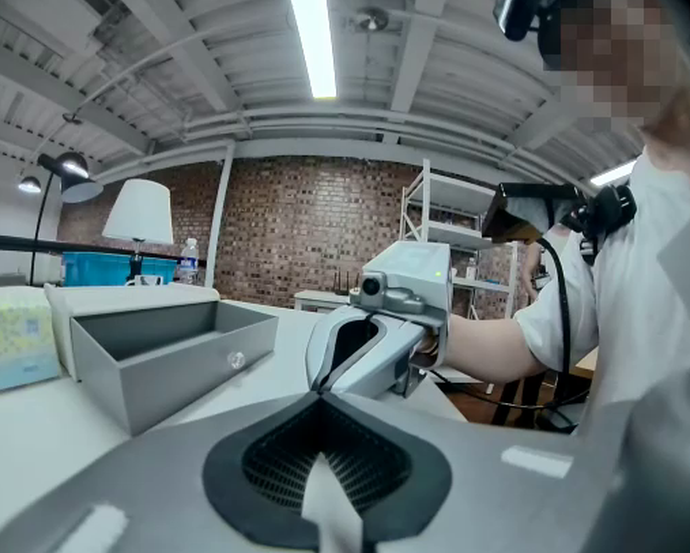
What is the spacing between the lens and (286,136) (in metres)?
2.251

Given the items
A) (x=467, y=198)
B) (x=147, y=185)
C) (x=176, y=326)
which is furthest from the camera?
(x=467, y=198)

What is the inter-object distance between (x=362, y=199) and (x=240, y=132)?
1.710m

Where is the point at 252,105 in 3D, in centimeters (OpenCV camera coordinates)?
(-103.6, -209.0, 194.3)

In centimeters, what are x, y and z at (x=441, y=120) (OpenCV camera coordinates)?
(99.8, -156.4, 175.3)

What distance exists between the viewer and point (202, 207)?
2170 millimetres

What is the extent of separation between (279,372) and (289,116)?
8.416 ft

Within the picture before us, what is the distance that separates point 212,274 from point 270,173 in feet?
4.523

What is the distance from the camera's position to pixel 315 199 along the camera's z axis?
222.8 centimetres

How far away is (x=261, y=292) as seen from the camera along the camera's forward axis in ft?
7.204

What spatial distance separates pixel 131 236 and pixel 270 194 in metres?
2.076

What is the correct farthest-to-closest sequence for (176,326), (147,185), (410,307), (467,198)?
(467,198) → (147,185) → (176,326) → (410,307)

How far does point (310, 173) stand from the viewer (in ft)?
7.322

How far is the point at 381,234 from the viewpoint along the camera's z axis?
88.14 inches

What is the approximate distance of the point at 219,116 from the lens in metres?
1.684

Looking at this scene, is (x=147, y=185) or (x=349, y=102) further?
(x=349, y=102)

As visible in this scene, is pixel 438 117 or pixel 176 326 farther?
pixel 438 117

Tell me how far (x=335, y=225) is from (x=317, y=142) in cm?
106.1

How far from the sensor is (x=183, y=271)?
55.5cm

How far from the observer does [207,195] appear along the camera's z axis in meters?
2.177

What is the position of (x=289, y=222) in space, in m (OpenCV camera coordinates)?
(-0.614, -0.611, 2.217)

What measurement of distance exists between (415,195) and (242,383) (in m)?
2.239

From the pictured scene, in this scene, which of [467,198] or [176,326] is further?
[467,198]
